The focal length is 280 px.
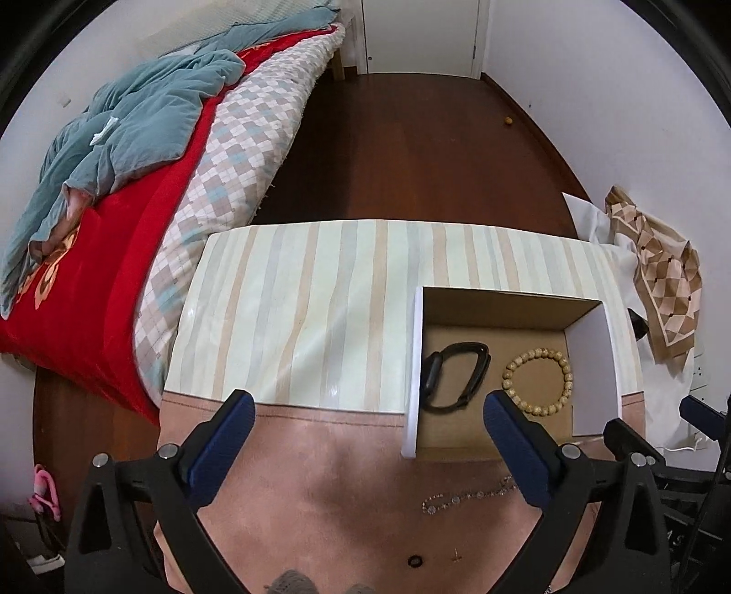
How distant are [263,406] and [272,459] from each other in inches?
1.97

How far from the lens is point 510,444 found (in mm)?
79

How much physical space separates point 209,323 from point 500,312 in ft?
0.975

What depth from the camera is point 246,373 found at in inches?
10.02

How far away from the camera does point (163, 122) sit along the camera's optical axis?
33.0 cm

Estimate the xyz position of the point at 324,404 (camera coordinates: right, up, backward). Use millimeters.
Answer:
(-39, -84, -239)

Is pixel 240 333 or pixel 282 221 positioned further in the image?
pixel 282 221

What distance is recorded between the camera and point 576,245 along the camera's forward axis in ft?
0.974

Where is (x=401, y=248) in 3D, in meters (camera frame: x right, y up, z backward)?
(0.037, 0.066, -0.298)

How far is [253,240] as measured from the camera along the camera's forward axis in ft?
1.056

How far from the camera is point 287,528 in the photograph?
0.190 metres

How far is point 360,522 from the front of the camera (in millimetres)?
193

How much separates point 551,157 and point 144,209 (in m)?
1.565

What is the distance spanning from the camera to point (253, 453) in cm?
21.8

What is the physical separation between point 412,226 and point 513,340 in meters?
0.168

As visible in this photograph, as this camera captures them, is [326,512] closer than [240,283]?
Yes
